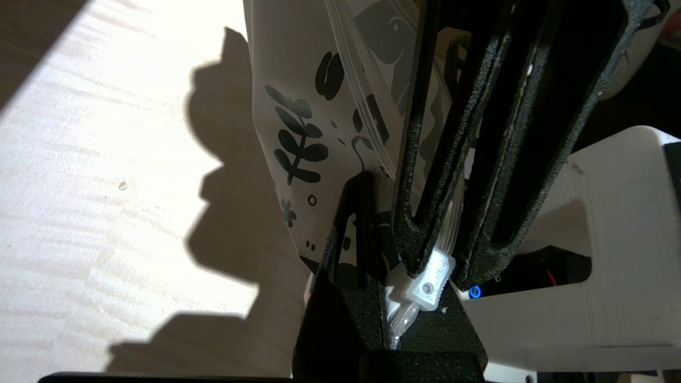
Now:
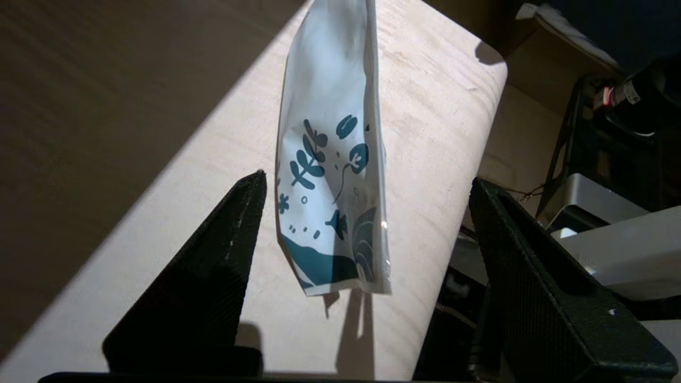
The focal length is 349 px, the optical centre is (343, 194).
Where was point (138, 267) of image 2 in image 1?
out of view
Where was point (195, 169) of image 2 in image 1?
out of view
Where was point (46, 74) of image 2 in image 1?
out of view
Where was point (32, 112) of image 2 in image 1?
out of view
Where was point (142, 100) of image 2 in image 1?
out of view
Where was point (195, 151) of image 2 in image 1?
out of view
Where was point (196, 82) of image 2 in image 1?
out of view
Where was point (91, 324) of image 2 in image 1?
out of view
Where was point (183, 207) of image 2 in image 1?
out of view
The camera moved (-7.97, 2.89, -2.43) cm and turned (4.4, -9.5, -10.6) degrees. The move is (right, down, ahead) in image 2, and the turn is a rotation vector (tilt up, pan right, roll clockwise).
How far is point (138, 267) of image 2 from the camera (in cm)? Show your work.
Match in image 1: out of view, so can't triangulate
Estimated depth ≈ 18.5 cm
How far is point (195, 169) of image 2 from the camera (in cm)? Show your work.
Match in image 1: out of view, so can't triangulate
Estimated depth ≈ 21.5 cm
